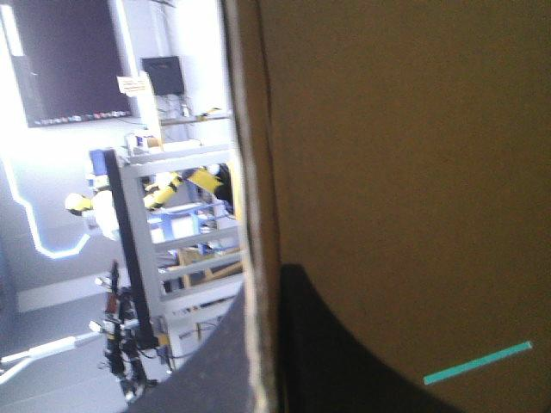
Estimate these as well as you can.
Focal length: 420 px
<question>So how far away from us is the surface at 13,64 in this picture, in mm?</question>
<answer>Roughly 5955 millimeters.</answer>
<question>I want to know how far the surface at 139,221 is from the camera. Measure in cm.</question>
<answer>Roughly 180.2 centimeters.</answer>
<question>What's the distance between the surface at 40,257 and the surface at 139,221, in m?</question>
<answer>Roughly 5.455 meters.</answer>
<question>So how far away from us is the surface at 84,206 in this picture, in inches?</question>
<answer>Roughly 134.2 inches.</answer>
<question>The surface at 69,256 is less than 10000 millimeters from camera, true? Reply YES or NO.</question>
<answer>YES.</answer>
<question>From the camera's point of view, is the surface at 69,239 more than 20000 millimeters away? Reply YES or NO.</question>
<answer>NO.</answer>
